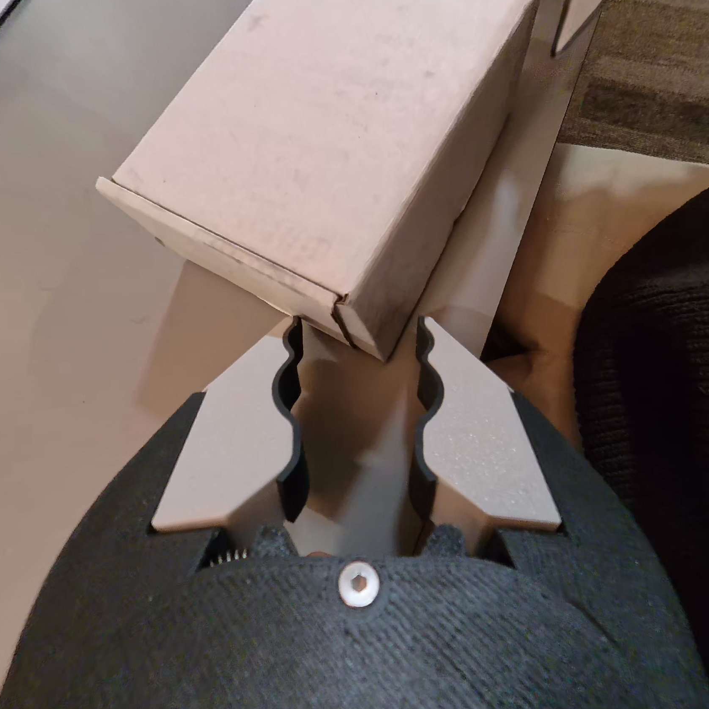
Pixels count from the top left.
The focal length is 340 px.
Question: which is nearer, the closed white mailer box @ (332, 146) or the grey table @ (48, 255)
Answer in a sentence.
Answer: The closed white mailer box is nearer the lens.

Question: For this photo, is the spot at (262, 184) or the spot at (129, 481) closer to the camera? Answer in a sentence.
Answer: That would be the spot at (129, 481).

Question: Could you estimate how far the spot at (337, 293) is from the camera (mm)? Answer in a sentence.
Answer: Its depth is about 103 mm.

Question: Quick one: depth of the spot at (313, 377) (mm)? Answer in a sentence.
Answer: I'd say 156 mm.

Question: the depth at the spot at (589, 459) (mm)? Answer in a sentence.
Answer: The spot at (589, 459) sits about 183 mm away.

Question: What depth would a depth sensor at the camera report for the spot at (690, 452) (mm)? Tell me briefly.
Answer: Close to 145 mm.

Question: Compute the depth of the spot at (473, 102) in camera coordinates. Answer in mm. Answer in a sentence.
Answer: I'd estimate 117 mm.

